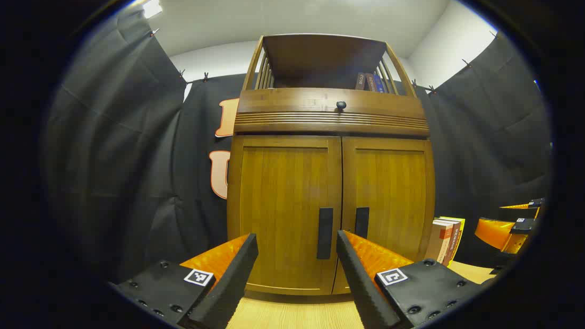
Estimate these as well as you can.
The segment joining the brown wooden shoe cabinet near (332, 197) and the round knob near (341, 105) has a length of 25.6cm.
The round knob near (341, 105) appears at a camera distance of 39.0cm.
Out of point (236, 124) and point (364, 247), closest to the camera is point (364, 247).
